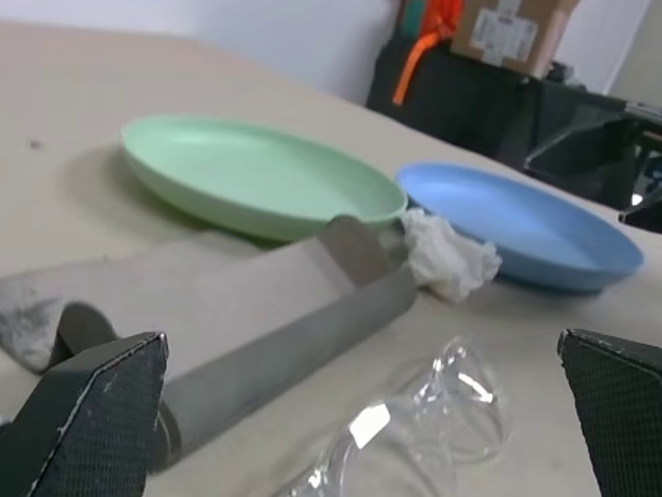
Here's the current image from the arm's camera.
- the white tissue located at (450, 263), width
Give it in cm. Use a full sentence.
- A gripper closing on the white tissue located at (450, 263) needs an opening of about 3.4 cm.
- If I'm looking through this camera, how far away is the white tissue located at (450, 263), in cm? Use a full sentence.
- The depth of the white tissue located at (450, 263) is 30.6 cm.
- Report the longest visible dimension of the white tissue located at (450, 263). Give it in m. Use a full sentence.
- At its longest, the white tissue located at (450, 263) measures roughly 0.051 m.
